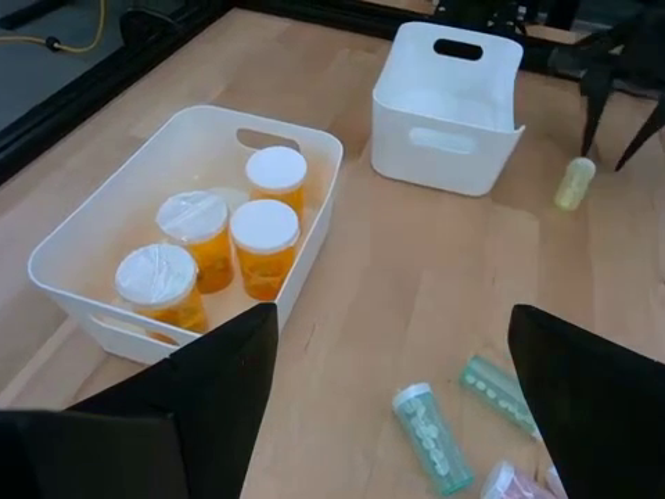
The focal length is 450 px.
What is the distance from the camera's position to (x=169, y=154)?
0.355m

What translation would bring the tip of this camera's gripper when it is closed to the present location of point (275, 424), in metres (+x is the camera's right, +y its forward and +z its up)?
(-0.051, 0.172, -0.090)

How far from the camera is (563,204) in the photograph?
43.8 cm

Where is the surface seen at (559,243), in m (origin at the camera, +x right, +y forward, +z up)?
(0.209, 0.403, 0.006)

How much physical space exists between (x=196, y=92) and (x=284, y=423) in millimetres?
412

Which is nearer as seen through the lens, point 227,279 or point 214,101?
point 227,279

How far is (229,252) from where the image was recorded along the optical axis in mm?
321

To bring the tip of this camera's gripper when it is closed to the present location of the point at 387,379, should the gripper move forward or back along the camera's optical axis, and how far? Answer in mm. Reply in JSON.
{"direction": "forward", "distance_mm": 197}

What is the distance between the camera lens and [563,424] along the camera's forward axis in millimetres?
81

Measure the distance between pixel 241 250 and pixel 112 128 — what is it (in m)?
0.284

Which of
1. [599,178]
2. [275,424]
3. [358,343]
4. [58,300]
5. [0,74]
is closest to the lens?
[58,300]

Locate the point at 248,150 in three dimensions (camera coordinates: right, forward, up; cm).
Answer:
(-7.1, 38.6, 8.4)

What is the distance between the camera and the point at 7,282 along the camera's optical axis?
345 mm

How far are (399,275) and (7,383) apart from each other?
0.922ft

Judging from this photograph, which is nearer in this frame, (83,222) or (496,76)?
(83,222)

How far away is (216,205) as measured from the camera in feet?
1.006

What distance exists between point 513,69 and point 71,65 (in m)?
2.292

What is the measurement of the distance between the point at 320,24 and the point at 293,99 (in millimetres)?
222

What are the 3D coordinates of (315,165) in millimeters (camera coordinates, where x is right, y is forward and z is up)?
(-13, 360, 67)

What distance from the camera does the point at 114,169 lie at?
0.438 meters

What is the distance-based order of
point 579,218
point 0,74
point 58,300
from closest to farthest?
point 58,300 < point 579,218 < point 0,74

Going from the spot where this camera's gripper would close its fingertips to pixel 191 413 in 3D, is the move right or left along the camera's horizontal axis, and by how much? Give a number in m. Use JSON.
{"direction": "left", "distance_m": 0.035}

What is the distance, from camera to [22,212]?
1.290 ft

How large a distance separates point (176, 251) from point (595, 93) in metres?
0.436

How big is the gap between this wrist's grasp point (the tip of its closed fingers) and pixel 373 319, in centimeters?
23.2

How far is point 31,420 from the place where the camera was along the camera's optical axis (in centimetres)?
3.9

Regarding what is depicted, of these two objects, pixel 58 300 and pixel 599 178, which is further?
pixel 599 178
